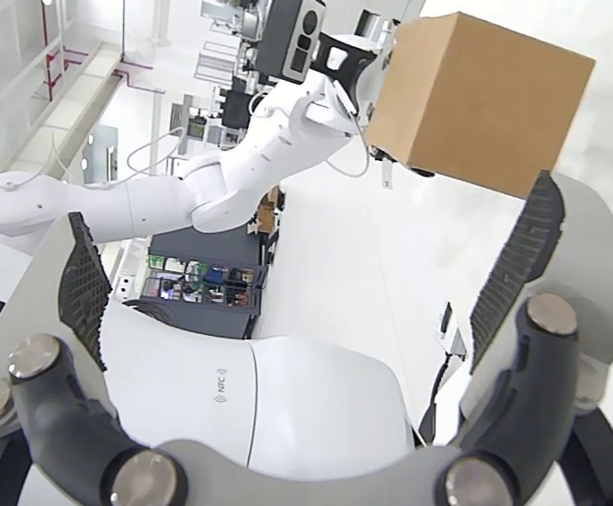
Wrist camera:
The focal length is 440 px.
The distance from the camera to the spot at pixel x=347, y=362 comes out to 0.6m.
The distance separating the spot at pixel x=122, y=82 and the spot at pixel x=29, y=251 is roughly 7.0m.
For the spot at pixel x=221, y=300 versus the spot at pixel x=134, y=348, the deeper object is the spot at pixel x=221, y=300.
From the spot at pixel x=277, y=257 to the spot at pixel x=134, y=348 it is 4.3m.
Looking at the spot at pixel x=277, y=257 and the spot at pixel x=29, y=251, the one further back is the spot at pixel x=277, y=257.
The spot at pixel x=122, y=82 and the spot at pixel x=3, y=31 differ in depth, and the closer of them is the spot at pixel x=3, y=31.
